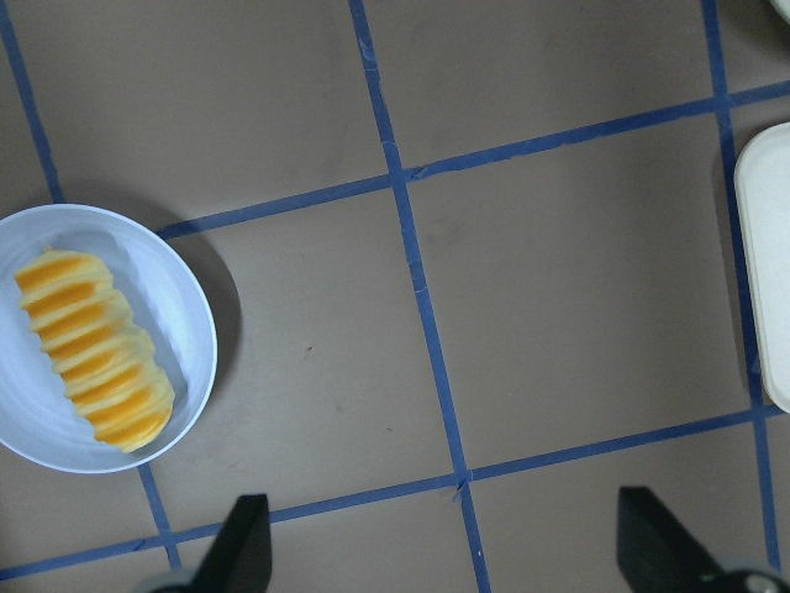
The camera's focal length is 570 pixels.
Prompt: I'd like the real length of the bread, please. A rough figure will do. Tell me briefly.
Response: Maybe 15 cm.

